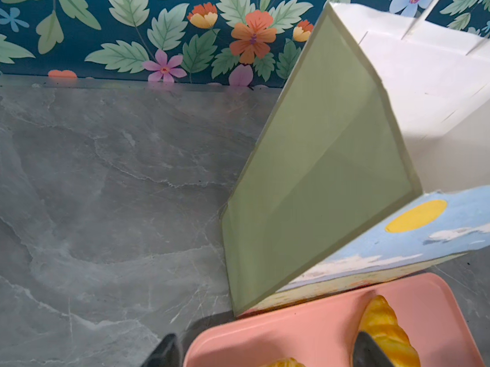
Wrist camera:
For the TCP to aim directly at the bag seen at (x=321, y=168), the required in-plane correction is 31 millimeters right and 18 millimeters up.
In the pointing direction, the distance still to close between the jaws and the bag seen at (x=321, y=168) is 90 millimeters.
